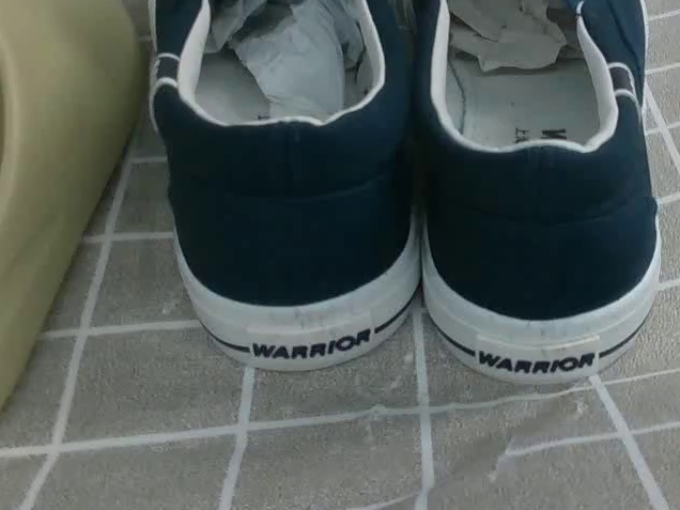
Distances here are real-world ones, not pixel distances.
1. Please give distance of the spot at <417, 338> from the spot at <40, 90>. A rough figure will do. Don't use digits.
One hundred forty-two millimetres
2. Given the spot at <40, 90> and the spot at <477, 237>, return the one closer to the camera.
The spot at <477, 237>
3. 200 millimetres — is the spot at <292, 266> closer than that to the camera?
No
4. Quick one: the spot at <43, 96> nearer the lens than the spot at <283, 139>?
No
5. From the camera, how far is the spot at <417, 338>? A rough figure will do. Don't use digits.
Two hundred ninety-three millimetres
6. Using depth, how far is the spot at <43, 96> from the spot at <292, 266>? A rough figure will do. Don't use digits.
One hundred twelve millimetres
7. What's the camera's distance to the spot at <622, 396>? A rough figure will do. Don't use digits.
Two hundred seventy-two millimetres
